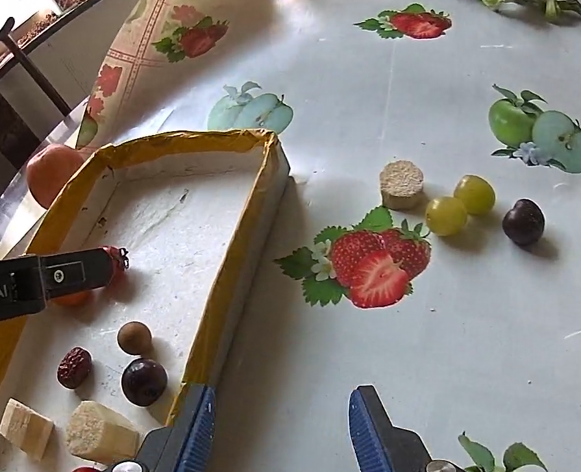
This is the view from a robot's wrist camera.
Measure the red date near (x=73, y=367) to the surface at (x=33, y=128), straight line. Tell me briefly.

roughly 45.2in

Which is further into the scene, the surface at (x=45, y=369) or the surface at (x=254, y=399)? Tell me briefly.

Farther: the surface at (x=45, y=369)

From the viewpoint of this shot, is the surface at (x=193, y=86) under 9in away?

no

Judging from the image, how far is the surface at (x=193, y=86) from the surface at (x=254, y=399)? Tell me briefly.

roughly 13.5in

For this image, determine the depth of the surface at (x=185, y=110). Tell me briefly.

Close to 15.6in.

